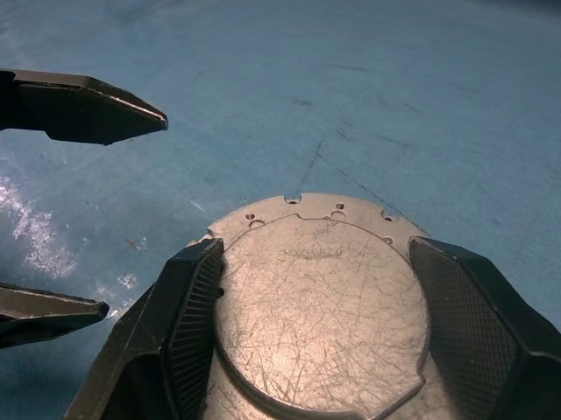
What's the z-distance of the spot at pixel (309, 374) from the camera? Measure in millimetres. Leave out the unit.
77

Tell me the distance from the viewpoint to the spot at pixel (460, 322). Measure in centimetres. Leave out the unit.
7

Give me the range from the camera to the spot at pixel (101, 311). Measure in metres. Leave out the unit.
0.09

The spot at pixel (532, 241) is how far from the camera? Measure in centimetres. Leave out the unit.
16

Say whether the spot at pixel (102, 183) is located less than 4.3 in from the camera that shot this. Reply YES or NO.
NO.

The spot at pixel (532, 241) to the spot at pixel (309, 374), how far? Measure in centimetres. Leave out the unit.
14

